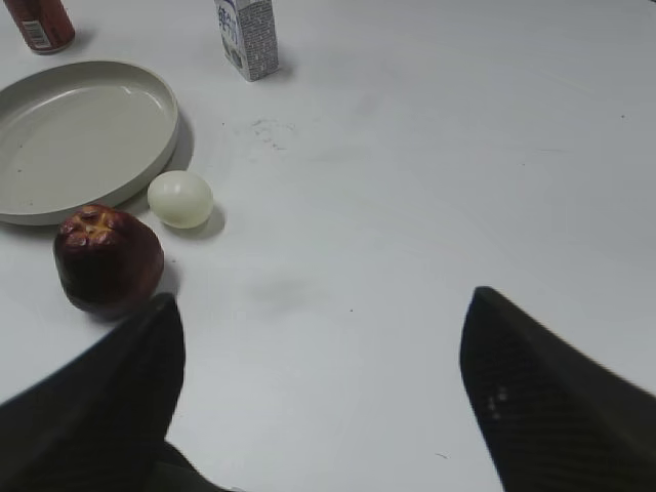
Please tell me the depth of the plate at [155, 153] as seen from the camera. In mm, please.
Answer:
approximately 450 millimetres
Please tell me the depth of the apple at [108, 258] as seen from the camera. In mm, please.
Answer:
approximately 311 millimetres
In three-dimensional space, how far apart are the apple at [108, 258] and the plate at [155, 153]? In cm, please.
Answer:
approximately 16.5 centimetres
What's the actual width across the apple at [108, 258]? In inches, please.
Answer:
approximately 2.7 inches
